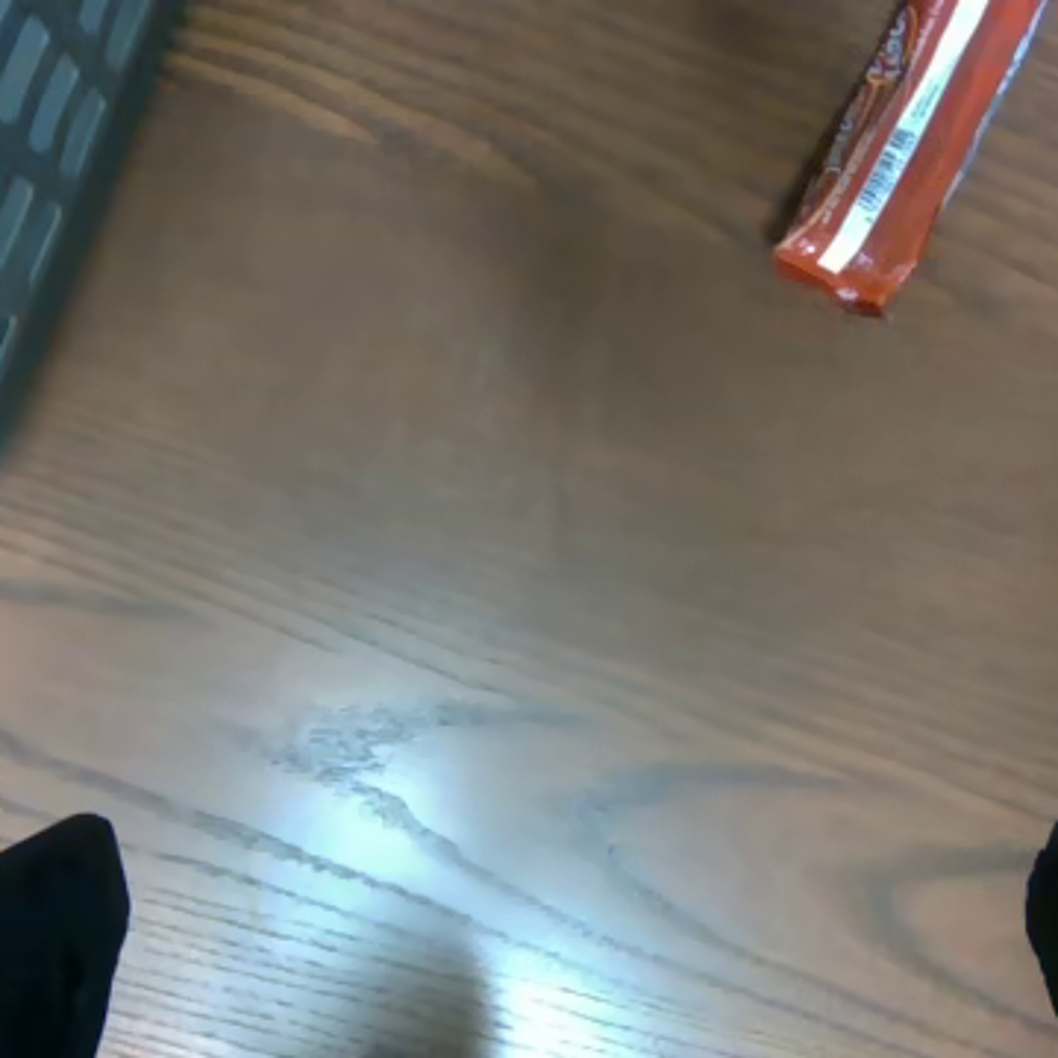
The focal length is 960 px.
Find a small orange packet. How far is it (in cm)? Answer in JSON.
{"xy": [941, 72], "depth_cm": 32.4}
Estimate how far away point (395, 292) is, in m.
0.346
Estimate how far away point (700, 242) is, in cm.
35.2
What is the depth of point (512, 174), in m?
0.347
